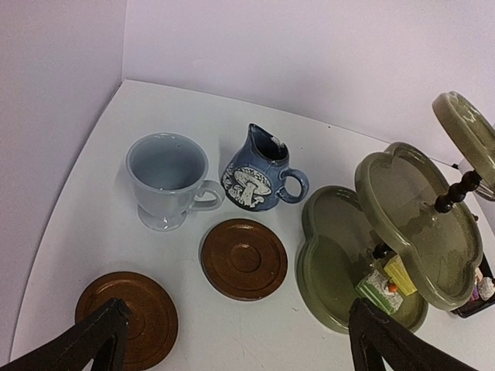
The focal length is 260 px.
**The stand near column 340, row 255 stays where it is. Does the white mug need to be moved left or right to reach it?**
Right.

**Would the fingertips end up short of the stand near column 340, row 255 if the gripper moved forward exactly 20 inches?**
No.

**Up or down in the image: which way must the stand near column 340, row 255 move to reach the white mug?**
Up.

